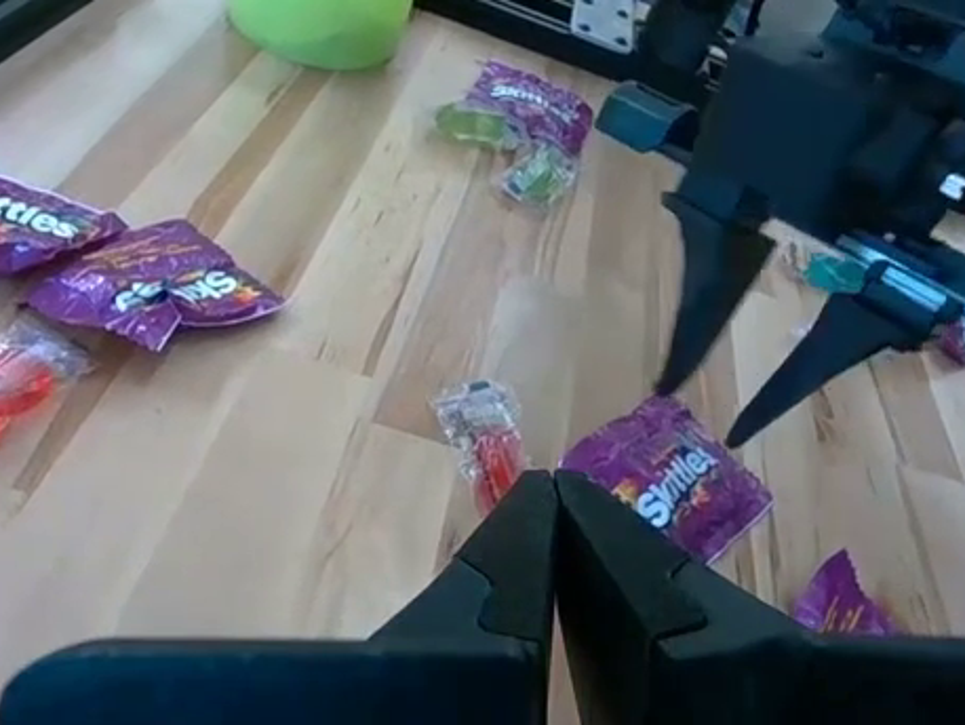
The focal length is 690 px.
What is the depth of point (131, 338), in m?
0.249
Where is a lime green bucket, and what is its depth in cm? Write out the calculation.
Location: (338, 34)
Edge pixels: (245, 34), (401, 34)
Apparent span = 401 - 245 = 156 px
Real span: about 9.5 cm
Depth = focal length * real span / apparent span = 690 * 9.5 / 156 = 42.0 cm
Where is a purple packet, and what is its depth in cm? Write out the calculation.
Location: (652, 456)
Edge pixels: (610, 423), (730, 544)
Apparent span = sqrt((730 - 610)^2 + (544 - 423)^2) = 170 px
Real span: about 7.2 cm
Depth = focal length * real span / apparent span = 690 * 7.2 / 170 = 29.2 cm
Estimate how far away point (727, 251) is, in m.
0.246
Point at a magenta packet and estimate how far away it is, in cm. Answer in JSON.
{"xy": [835, 608], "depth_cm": 27.5}
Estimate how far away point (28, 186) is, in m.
0.297
